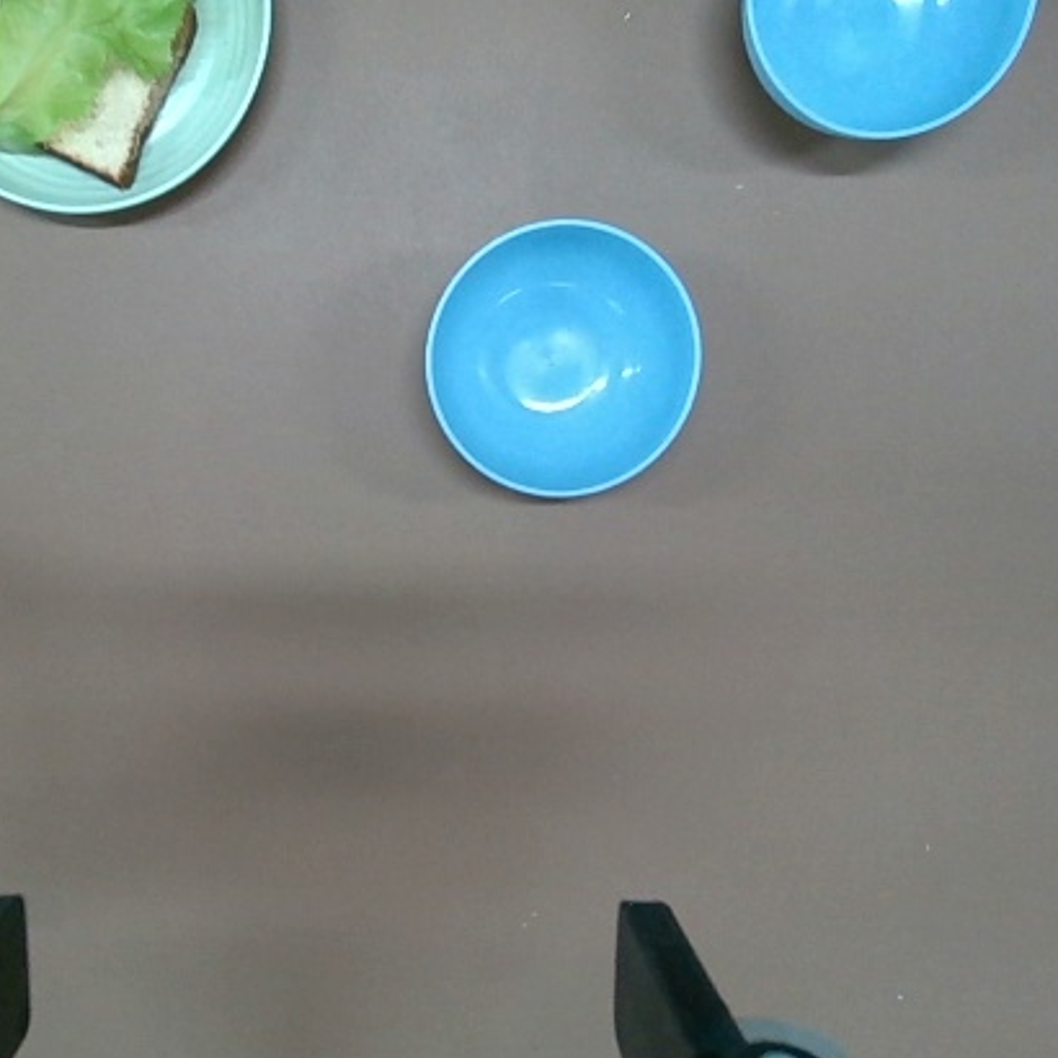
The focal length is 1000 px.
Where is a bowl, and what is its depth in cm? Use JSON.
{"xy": [563, 339], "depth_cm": 52.4}
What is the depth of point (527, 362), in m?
0.527
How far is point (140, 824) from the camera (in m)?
0.589
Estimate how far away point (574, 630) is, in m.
0.563
